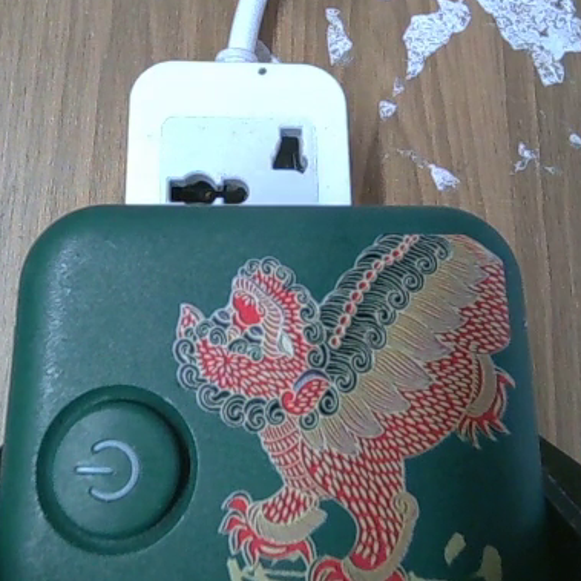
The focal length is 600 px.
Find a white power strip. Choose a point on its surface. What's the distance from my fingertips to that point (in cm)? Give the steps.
Where the fingertips would meet: at (269, 443), depth ≈ 9.6 cm
White power strip: at (221, 134), depth ≈ 13.1 cm
Forward = object depth − fingertip depth = 13.1 − 9.6 = 3.5 cm
Right of the fingertips ≈ -1.0 cm
Down from the fingertips ≈ -5.5 cm
Straight-line distance = √(forward² + right² + down²) = √(3.5² + (-1.0)² + (-5.5)²) = 6.6 cm
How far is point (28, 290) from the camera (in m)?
0.064
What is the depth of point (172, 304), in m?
0.063
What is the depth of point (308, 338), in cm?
6.1
